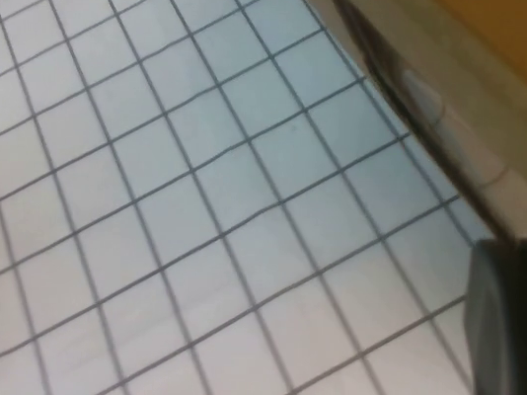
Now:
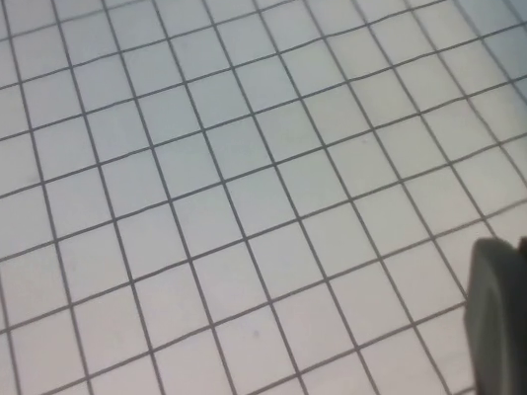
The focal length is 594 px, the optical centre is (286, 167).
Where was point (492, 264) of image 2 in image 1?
on the gripper
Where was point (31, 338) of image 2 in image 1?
[68, 164]
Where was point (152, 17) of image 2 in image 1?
out of view
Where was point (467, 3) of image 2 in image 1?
out of view
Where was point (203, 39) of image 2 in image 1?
out of view
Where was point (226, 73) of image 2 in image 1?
out of view
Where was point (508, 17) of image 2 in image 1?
out of view
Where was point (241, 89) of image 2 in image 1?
out of view
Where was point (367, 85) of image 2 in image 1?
out of view
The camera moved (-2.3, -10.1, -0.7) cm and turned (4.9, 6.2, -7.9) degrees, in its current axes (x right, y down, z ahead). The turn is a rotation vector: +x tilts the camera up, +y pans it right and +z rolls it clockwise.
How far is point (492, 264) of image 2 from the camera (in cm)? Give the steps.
Match in image 1: it moves with the camera, so can't triangulate
Depth by eye ≈ 10.3 cm
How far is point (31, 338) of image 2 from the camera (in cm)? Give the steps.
Match in image 1: (68, 164)
Lens distortion: small
Without the rotation = (68, 164) rotated by (-4.9, -6.2, 7.9) degrees = (-9, 180)
Parallax in y = 180 - 338 = -158 px
Pixels from centre = 180 - 167 = 13 px
Depth = (focal length * move down - pixels from centre * move ahead) / parallax = (594 * (-10.1) - 13 * (-0.7)) / (-158) = (-5999.4 - (-9.1)) / (-158) = -5990.3 / (-158) = 37.9 cm
